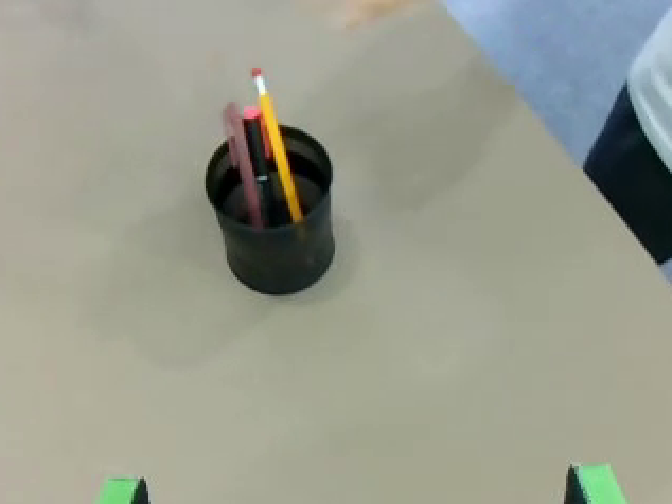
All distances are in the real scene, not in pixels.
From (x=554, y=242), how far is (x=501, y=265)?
0.158 feet

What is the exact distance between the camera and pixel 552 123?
71.13 inches

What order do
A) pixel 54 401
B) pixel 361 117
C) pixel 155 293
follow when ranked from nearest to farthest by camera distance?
pixel 54 401, pixel 155 293, pixel 361 117

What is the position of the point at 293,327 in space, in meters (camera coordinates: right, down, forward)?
(-0.030, 0.054, 0.549)

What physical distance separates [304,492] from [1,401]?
0.23 metres

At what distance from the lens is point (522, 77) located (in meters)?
1.88

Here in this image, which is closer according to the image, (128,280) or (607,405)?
(607,405)

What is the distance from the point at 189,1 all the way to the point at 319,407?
16.32 inches

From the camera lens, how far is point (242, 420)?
0.52 meters

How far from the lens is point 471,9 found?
199.5 cm

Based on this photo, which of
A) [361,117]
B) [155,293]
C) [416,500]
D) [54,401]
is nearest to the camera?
[416,500]

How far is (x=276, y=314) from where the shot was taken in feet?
1.82

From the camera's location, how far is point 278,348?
21.36 inches

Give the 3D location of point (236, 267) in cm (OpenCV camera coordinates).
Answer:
(-7.2, 1.1, 55.1)

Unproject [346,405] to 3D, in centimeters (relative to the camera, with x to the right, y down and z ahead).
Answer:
(0.7, 10.5, 52.2)

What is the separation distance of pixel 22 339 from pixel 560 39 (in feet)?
5.72

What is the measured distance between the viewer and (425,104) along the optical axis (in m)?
0.64

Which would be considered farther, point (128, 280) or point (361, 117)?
point (361, 117)

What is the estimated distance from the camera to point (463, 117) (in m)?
0.64

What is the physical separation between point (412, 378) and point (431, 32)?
0.33m

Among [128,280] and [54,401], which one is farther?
[128,280]

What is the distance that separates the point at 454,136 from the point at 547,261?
132 millimetres

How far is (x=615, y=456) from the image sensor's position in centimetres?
49.9
